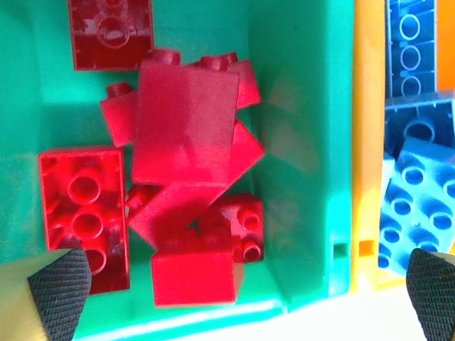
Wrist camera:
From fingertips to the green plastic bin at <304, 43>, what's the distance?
Around 0.078 meters

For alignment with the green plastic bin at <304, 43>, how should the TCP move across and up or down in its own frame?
0.019 meters right and 0.051 meters up

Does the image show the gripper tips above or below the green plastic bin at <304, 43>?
Below

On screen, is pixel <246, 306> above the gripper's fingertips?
No

